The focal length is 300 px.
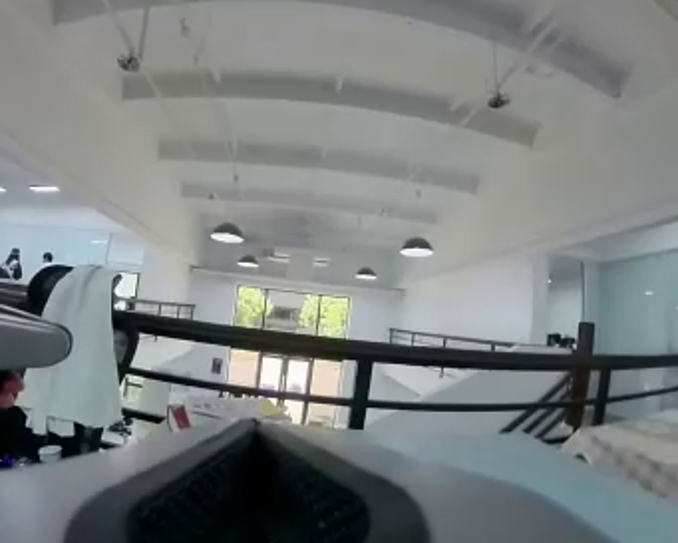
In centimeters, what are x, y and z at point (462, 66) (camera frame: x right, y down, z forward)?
(138.2, -212.7, 285.2)

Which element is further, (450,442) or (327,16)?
(327,16)

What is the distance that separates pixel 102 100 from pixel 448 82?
4.115 meters

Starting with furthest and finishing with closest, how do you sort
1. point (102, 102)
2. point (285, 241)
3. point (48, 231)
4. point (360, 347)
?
point (285, 241)
point (48, 231)
point (102, 102)
point (360, 347)

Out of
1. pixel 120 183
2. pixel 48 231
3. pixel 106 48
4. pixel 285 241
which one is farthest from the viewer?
pixel 285 241

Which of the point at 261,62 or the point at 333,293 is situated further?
the point at 333,293

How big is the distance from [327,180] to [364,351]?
453.3 centimetres

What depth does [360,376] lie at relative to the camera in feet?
3.717

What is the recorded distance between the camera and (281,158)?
4565mm

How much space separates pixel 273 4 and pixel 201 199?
155.50 inches

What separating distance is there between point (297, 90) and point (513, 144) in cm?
309.3

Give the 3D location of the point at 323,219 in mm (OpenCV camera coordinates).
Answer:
(-315, -1079, 6257)

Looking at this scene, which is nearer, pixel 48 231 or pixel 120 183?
pixel 120 183

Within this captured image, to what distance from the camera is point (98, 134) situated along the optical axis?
9.061ft

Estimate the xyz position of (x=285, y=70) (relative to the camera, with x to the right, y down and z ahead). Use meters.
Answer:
(-0.514, -2.271, 3.007)

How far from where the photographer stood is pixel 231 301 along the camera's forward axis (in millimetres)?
6142

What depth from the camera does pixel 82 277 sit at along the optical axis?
2.412 feet

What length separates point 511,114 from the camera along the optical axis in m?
3.478

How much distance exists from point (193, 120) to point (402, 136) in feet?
9.728

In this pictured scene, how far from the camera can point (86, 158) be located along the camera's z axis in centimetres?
263.8

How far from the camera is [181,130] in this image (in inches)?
148.96

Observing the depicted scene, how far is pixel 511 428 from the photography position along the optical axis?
3.121 metres

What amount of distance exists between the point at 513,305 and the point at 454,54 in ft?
12.100
